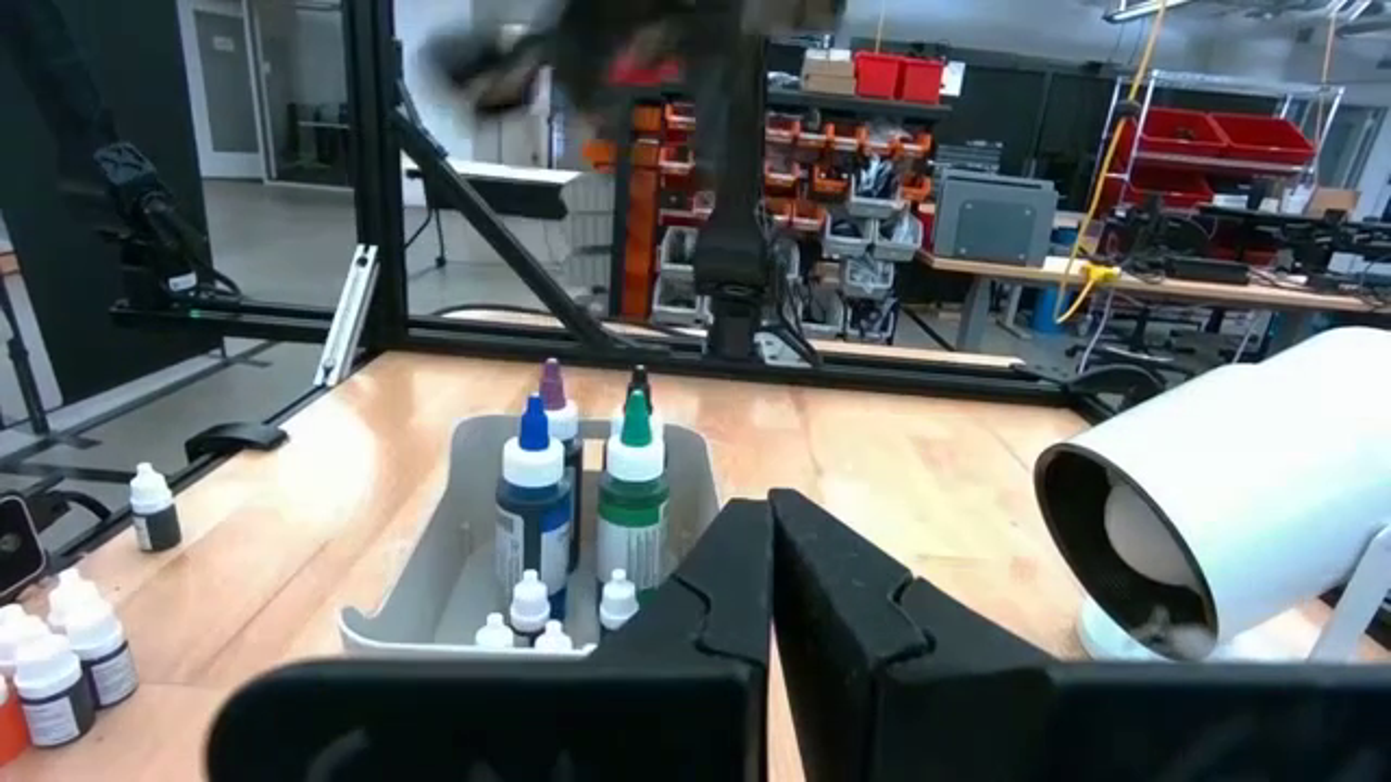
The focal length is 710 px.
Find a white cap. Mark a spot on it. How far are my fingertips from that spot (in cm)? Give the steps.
Where the fingertips would meet: at (767, 512), depth ≈ 10.9 cm
White cap: at (529, 611), depth ≈ 30.6 cm
Ahead = object depth − fingertip depth = 30.6 − 10.9 = 19.7 cm
Right of the fingertips ≈ -8.5 cm
Down from the fingertips ≈ 7.7 cm
Total distance = √(ahead² + right² + down²) = √(19.7² + (-8.5)² + 7.7²) = 22.8 cm
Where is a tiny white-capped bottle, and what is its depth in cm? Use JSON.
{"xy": [490, 631], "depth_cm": 28.4}
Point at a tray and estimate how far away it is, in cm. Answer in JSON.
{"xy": [446, 594], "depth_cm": 35.2}
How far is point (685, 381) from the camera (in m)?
0.712
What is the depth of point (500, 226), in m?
0.678
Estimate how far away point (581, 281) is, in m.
2.698
